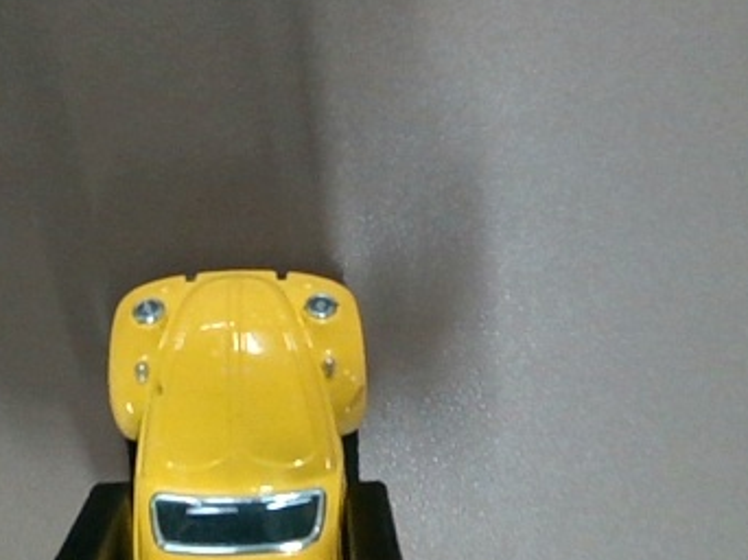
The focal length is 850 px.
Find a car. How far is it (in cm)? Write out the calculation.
Pixel: (241, 517)
Edges: (132, 502), (344, 502)
Apparent size = 344 - 132 = 212 px
True size: about 3.2 cm
Depth = focal length * true size / apparent size = 850 * 3.2 / 212 = 12.8 cm
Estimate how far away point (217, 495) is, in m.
0.125
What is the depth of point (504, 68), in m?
0.157
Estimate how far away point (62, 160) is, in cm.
15.8
